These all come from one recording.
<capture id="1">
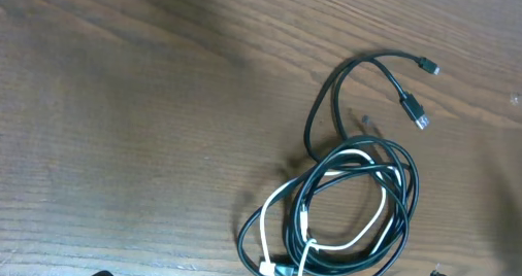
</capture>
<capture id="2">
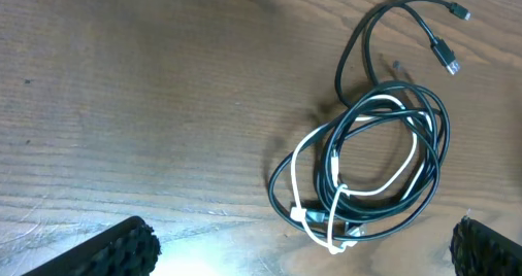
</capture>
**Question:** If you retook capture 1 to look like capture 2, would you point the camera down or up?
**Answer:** down

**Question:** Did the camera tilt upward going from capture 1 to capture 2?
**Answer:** no

